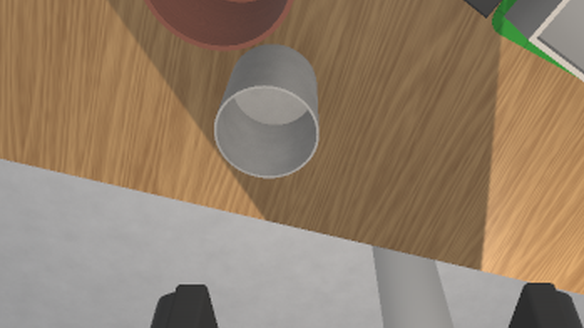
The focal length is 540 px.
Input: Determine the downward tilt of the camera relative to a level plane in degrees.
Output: 58
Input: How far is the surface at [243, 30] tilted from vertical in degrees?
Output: 0
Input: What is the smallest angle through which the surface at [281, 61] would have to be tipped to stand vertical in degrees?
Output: 1
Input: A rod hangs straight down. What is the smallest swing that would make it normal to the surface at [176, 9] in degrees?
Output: 90
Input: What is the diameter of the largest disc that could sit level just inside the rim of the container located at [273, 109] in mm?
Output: 65
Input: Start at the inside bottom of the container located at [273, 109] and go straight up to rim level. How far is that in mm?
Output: 74
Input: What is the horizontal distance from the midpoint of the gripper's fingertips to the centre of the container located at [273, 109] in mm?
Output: 78
